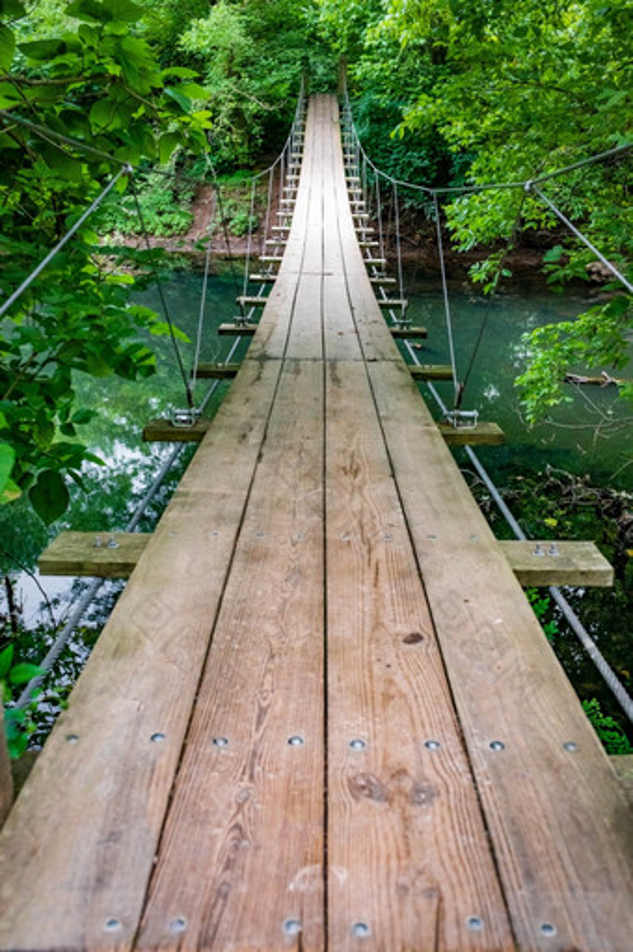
Let me know the depth of the wooden plank at (557, 563). Close to 237 cm.
